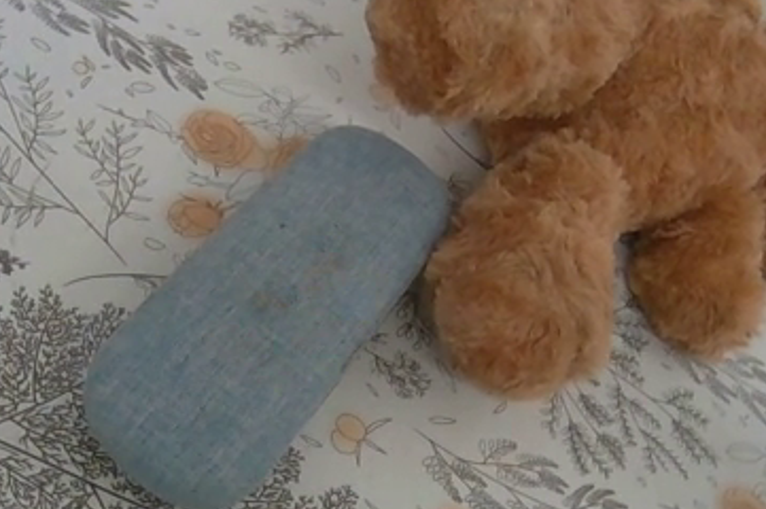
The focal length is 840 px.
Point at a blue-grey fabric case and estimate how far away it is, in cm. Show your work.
Pixel: (211, 378)
Edge pixels: (197, 250), (338, 377)
Size in the image = sqrt((338 - 197)^2 + (377 - 250)^2) = 190 px
Physical size: about 5.8 cm
Depth = focal length * physical size / size in the image = 840 * 5.8 / 190 = 25.6 cm
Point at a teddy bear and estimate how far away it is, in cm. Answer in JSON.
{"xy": [673, 124], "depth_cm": 32.8}
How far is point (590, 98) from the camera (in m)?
0.325
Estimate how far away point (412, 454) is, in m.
0.291
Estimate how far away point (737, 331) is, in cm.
34.8
